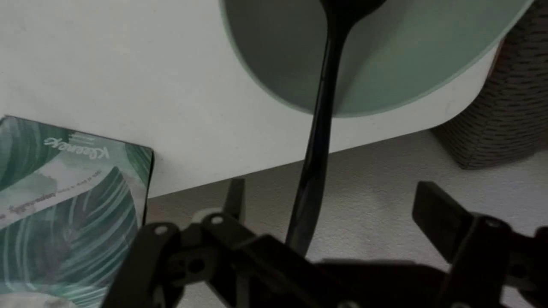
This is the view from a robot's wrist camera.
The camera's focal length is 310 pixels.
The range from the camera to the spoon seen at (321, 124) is 177 millimetres.
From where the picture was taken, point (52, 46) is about 213 millimetres away.
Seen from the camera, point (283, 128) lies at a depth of 301 millimetres.
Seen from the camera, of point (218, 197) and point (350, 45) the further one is point (218, 197).
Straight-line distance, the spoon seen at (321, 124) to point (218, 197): 394 millimetres.
